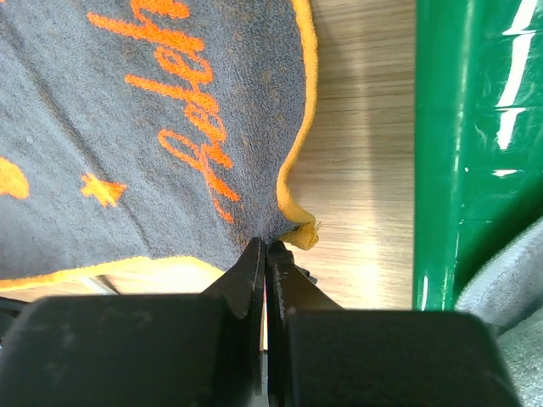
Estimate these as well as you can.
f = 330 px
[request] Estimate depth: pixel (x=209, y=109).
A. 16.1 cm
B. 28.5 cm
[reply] A.
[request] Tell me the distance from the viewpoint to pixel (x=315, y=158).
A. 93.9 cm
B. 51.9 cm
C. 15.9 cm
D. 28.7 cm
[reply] C.
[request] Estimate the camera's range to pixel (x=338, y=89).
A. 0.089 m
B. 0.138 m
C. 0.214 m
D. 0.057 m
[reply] B.
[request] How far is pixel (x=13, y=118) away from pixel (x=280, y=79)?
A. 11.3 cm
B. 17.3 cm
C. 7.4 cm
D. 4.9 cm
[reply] B.
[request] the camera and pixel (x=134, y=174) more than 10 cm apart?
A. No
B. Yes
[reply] B.
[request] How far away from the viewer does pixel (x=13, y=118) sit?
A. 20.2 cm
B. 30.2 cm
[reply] A.
